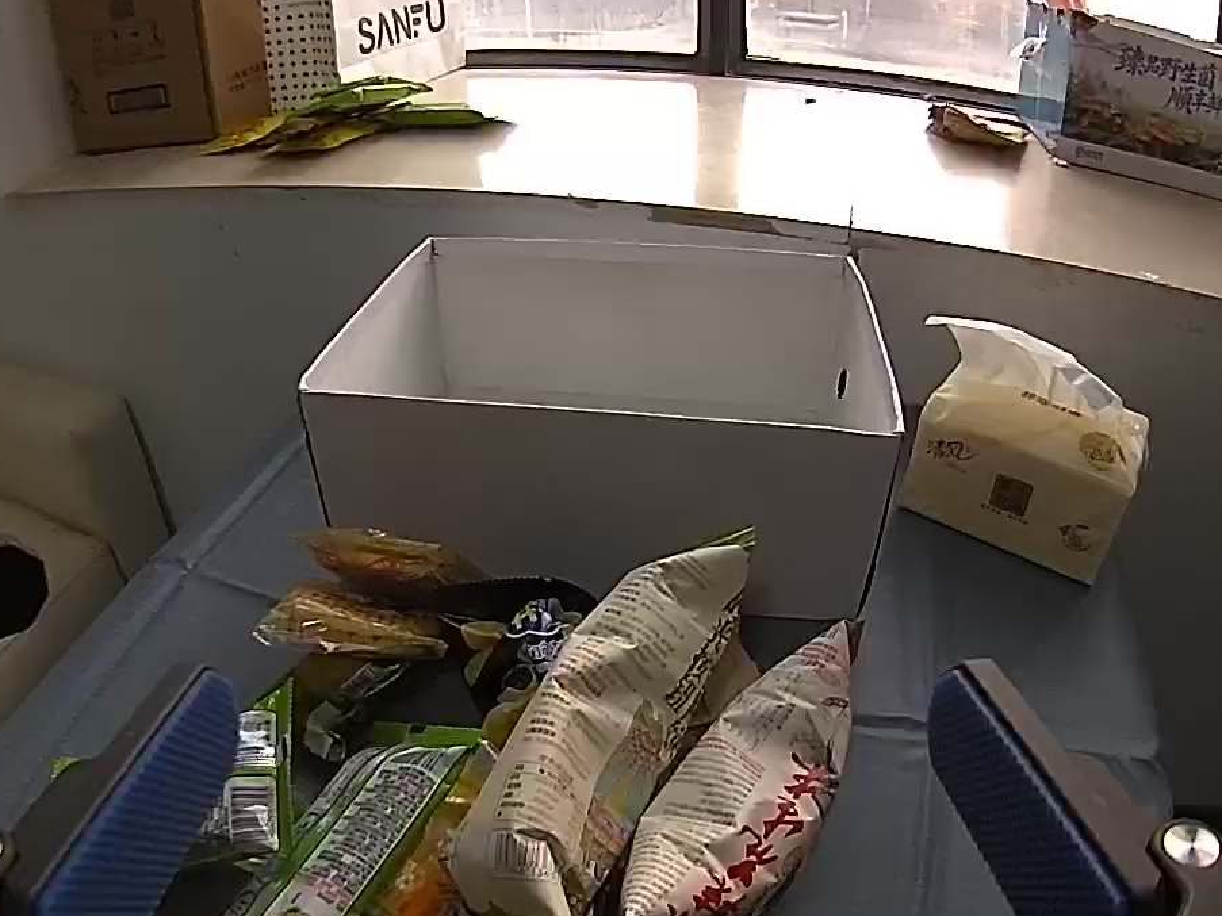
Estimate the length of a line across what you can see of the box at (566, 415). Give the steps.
Real size ≈ 28.2 cm
Edge pixels: (301, 393), (901, 443)
Size in the image = √((901 - 301)² + (443 - 393)²) = 602 px
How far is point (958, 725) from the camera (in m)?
0.100
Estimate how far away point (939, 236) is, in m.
0.526
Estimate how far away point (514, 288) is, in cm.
56.7
